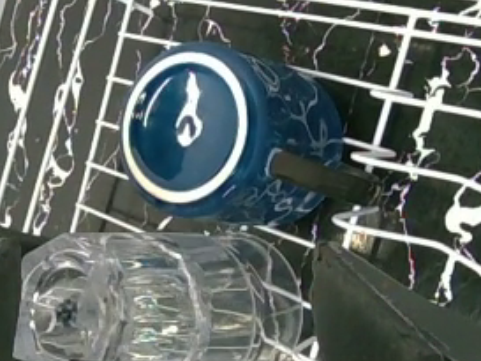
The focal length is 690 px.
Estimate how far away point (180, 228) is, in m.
0.445
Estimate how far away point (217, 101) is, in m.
0.310
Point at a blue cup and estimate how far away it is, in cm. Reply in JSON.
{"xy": [229, 136], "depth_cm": 30.4}
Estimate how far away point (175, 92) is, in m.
0.325
